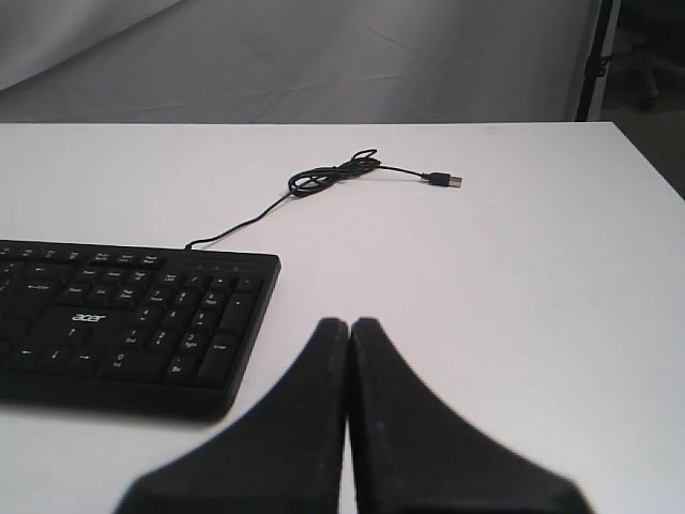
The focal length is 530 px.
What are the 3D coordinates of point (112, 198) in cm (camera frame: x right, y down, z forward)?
(-21.3, -3.4, 49.4)

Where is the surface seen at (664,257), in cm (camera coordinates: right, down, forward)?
(24.3, 1.7, 40.2)

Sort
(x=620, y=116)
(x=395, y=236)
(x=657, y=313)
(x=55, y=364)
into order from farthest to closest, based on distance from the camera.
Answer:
(x=620, y=116) > (x=395, y=236) > (x=657, y=313) > (x=55, y=364)

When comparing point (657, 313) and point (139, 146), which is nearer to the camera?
point (657, 313)

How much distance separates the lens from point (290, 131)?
0.618 metres

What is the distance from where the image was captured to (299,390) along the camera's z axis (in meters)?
0.082

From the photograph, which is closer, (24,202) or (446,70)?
(24,202)

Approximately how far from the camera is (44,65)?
3.301ft

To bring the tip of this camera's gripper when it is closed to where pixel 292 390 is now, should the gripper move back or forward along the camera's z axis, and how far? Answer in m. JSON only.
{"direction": "back", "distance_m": 0.038}

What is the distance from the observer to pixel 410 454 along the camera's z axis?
6.3 centimetres

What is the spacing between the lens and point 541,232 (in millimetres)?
431

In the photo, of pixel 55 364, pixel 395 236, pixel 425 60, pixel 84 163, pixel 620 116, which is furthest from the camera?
pixel 620 116

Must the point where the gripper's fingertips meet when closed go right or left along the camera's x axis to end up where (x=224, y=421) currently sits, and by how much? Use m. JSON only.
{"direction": "left", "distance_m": 0.066}

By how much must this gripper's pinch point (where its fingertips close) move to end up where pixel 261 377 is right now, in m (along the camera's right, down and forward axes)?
(-0.049, 0.051, 0.195)

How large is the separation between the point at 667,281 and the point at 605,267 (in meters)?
0.040

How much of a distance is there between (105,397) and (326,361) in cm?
23.6

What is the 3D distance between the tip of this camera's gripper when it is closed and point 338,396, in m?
0.038

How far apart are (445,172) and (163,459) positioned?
36.1cm

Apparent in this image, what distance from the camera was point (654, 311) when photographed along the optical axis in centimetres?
35.4

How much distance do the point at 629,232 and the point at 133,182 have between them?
1.471 ft

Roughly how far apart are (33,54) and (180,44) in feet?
0.929

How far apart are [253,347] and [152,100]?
83.8 centimetres

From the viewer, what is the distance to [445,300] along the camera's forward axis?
366 millimetres

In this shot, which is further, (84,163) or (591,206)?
(84,163)

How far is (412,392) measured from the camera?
0.272 ft

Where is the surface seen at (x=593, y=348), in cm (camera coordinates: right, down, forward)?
(15.5, 6.9, 32.7)

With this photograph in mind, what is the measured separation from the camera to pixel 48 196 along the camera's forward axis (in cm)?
49.9
